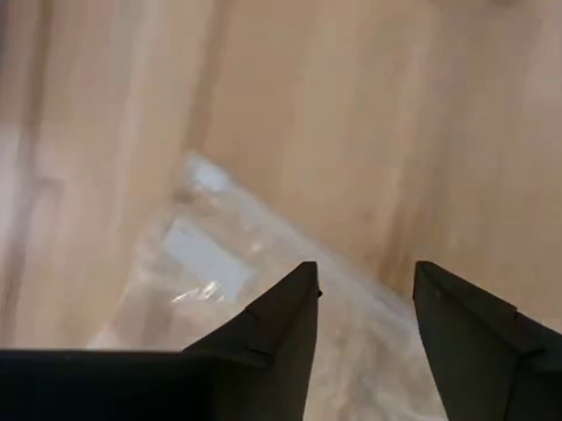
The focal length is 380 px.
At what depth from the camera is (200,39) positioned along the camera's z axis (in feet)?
0.63

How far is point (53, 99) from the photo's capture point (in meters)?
0.23

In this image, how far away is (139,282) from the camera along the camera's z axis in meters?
0.20

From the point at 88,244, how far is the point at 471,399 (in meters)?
0.21

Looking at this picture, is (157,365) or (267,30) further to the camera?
(267,30)

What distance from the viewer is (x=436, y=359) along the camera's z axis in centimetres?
8.3

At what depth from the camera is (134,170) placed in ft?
0.68

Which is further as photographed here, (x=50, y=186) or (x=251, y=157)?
(x=50, y=186)

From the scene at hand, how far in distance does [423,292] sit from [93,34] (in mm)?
225

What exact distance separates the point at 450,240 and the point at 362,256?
3.6cm

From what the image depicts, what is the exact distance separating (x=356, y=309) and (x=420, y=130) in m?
0.08

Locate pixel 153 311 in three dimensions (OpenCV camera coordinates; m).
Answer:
(-0.064, 0.052, 0.201)

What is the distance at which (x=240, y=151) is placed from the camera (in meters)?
0.18

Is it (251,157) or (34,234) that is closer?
(251,157)

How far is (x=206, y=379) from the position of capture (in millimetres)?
37

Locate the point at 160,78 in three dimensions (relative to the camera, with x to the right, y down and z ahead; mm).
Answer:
(-61, -68, 202)

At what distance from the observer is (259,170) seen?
0.581ft
